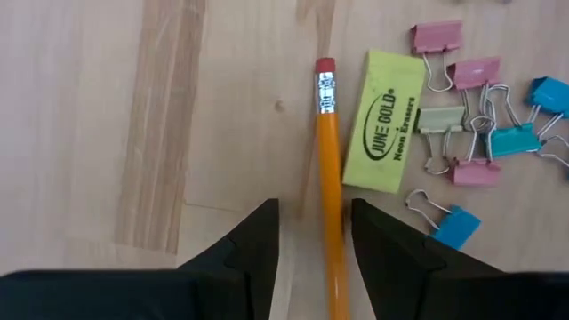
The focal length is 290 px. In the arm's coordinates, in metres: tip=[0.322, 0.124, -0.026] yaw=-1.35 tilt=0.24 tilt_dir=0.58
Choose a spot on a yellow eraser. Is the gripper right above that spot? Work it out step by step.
Yellow eraser: at (383, 120)
Where the gripper would land: (313, 210)
Gap right in the image ≈ 0.022 m
Gap up in the image ≈ 0.034 m
Image right, in the arm's axes = (cos(yaw), sin(yaw)) = (cos(-1.35), sin(-1.35)) = (0.219, -0.976)
Image up, in the arm's axes = (-sin(yaw), cos(yaw)) = (0.976, 0.219)
Move = gap right · image right + gap up · image up = 0.022 · (0.219, -0.976) + 0.034 · (0.976, 0.219) = (0.038, -0.014) m
New position = tip + move = (0.322, 0.124) + (0.038, -0.014) = (0.360, 0.110) m
Distance to move = √(0.038² + (-0.014)²) = 0.040 m
Lined up (within 0.02 m)? 0.040 ≥ 0.02, so no
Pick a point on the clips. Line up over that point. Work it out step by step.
Clips: at (511, 140)
Where the gripper would land: (313, 210)
Gap right in the image ≈ 0.062 m
Gap up in the image ≈ 0.028 m
Image right, in the arm's axes = (cos(yaw), sin(yaw)) = (cos(-1.35), sin(-1.35)) = (0.219, -0.976)
Image up, in the arm's axes = (-sin(yaw), cos(yaw)) = (0.976, 0.219)
Move = gap right · image right + gap up · image up = 0.062 · (0.219, -0.976) + 0.028 · (0.976, 0.219) = (0.041, -0.054) m
New position = tip + move = (0.322, 0.124) + (0.041, -0.054) = (0.363, 0.070) m
Distance to move = √(0.041² + (-0.054)²) = 0.068 m
Lined up already (within 0.02 m)? 0.068 ≥ 0.02, so no
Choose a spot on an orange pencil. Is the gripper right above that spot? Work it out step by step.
Orange pencil: at (331, 186)
Where the gripper would land: (313, 210)
Gap right in the image ≈ 0.006 m
Gap up in the image ≈ 0.013 m
Image right, in the arm's axes = (cos(yaw), sin(yaw)) = (cos(-1.35), sin(-1.35)) = (0.219, -0.976)
Image up, in the arm's axes = (-sin(yaw), cos(yaw)) = (0.976, 0.219)
Move = gap right · image right + gap up · image up = 0.006 · (0.219, -0.976) + 0.013 · (0.976, 0.219) = (0.014, -0.003) m
New position = tip + move = (0.322, 0.124) + (0.014, -0.003) = (0.336, 0.121) m
Distance to move = √(0.014² + (-0.003)²) = 0.014 m
Lined up (within 0.02 m)? 0.014 < 0.02, so yes
